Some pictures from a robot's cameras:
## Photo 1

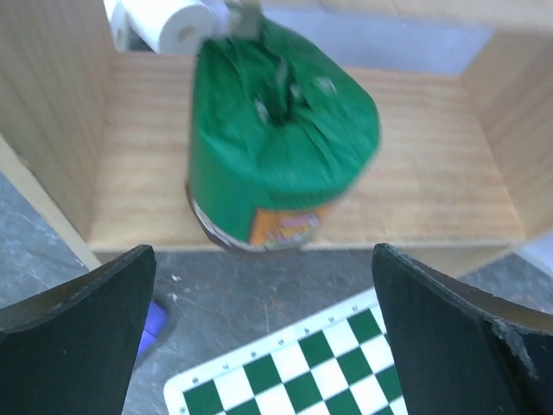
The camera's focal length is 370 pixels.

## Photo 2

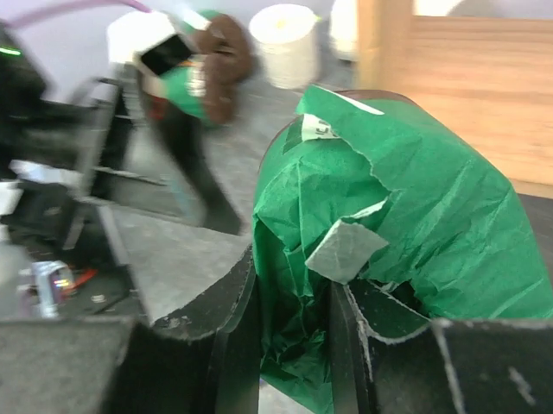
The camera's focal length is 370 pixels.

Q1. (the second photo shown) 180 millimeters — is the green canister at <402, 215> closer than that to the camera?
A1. Yes

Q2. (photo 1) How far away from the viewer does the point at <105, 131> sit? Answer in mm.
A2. 310 millimeters

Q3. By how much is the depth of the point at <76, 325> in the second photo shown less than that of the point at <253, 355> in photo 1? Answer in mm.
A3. 416 millimeters

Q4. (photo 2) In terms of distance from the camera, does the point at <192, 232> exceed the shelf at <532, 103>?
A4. Yes

